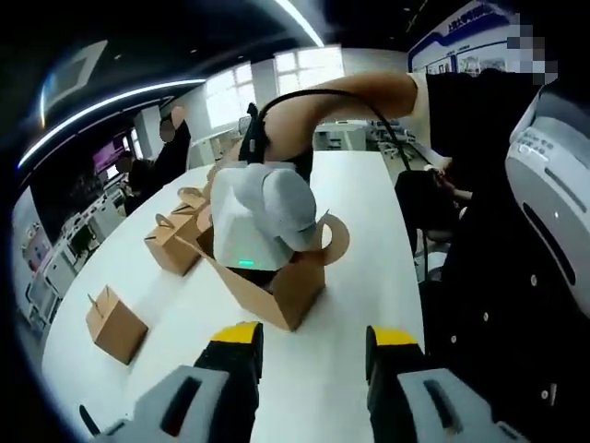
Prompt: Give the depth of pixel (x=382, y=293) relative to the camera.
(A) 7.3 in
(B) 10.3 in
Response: (B) 10.3 in

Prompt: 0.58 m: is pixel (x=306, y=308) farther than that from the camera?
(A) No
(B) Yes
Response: (A) No

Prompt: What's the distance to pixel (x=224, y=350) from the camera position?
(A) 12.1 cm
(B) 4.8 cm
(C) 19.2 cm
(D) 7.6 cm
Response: (D) 7.6 cm

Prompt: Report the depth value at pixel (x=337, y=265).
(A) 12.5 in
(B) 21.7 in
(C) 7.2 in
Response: (A) 12.5 in

